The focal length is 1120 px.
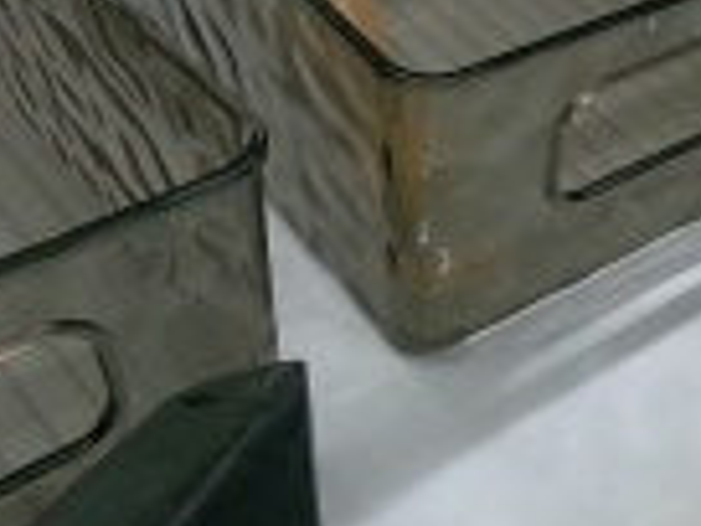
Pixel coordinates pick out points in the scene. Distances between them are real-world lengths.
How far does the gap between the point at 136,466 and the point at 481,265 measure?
161mm

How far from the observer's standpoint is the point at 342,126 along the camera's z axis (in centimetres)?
22.7

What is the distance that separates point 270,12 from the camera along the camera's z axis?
0.237 metres

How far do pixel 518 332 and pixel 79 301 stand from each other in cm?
10.9

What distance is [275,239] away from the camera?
0.925ft

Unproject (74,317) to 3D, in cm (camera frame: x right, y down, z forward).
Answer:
(-4.0, 0.9, 18.3)

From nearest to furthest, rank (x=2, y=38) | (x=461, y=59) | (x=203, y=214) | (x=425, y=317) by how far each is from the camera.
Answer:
(x=203, y=214), (x=425, y=317), (x=2, y=38), (x=461, y=59)

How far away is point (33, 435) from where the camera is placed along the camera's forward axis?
241 mm

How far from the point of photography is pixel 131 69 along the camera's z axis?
223 mm

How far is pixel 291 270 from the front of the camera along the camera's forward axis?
27.4 cm

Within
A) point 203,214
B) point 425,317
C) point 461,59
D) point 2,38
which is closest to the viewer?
point 203,214

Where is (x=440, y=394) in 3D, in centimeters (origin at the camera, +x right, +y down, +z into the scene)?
(2.0, 2.9, 24.6)

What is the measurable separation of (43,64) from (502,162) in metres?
0.107

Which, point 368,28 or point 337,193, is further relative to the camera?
point 368,28

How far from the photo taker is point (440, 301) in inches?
9.50

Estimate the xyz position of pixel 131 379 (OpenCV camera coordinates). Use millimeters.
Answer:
(-35, 20, 199)

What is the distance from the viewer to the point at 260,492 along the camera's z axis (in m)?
0.089

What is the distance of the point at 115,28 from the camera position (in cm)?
21.9

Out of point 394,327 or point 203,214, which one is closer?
point 203,214

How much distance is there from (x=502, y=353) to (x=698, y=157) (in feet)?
0.215

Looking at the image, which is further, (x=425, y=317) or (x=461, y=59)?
(x=461, y=59)
